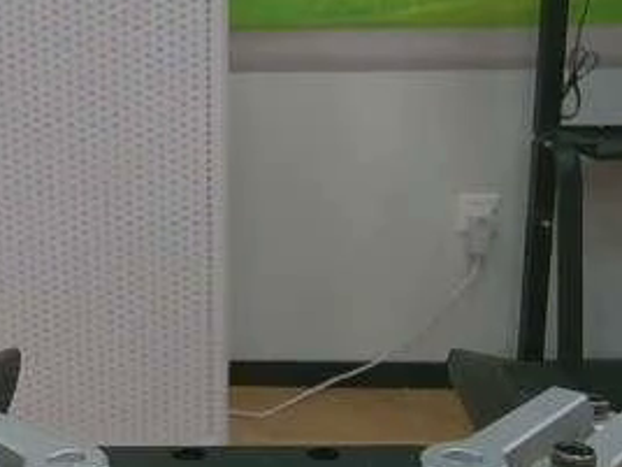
The range from the camera to the white perforated cabinet @ [33, 170] is 1.35 meters.
The estimated depth of the spot at [205, 317] from the camera is 1.44 meters.
The estimated depth of the spot at [156, 424] from the camera is 1.48 meters.
The spot at [117, 319] appears at a camera distance of 1.43 meters.
The estimated depth of the spot at [579, 331] from the camera is 1.73 meters.
Seen from the camera, of the spot at [574, 142] and the spot at [184, 326] the further one is the spot at [574, 142].
The spot at [562, 119] is at a depth of 1.94 meters.
Straight-line distance, the white perforated cabinet @ [33, 170] to the spot at [574, 142]: 0.97 meters.
